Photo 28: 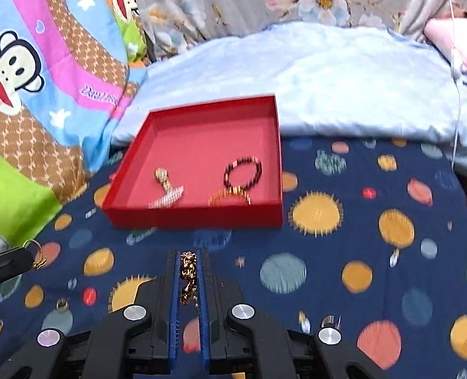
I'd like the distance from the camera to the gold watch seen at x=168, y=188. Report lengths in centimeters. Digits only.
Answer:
41.3
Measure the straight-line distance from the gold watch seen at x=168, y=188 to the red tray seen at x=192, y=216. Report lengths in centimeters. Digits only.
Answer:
9.8
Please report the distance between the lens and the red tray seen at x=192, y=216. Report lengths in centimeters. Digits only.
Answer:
33.4
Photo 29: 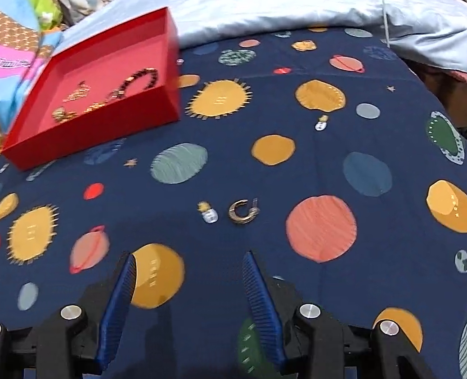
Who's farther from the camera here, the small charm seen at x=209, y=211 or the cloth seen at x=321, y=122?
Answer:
cloth
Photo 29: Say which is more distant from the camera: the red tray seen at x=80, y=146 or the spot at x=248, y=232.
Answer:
red tray seen at x=80, y=146
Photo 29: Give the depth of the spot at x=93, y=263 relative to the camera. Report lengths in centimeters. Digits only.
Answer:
18.6
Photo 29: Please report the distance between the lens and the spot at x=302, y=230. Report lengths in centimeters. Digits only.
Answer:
17.3
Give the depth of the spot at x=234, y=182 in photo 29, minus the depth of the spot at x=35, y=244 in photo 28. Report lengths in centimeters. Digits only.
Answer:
-16.3
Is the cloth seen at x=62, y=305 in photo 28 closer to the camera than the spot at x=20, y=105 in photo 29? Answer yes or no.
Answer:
Yes.
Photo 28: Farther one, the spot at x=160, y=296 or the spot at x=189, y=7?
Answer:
spot at x=189, y=7
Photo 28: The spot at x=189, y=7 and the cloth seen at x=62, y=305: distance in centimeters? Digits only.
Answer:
121.8
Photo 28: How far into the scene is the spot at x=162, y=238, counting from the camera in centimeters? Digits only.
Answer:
34.8
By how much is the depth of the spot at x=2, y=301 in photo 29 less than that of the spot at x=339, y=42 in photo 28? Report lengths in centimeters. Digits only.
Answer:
72.7
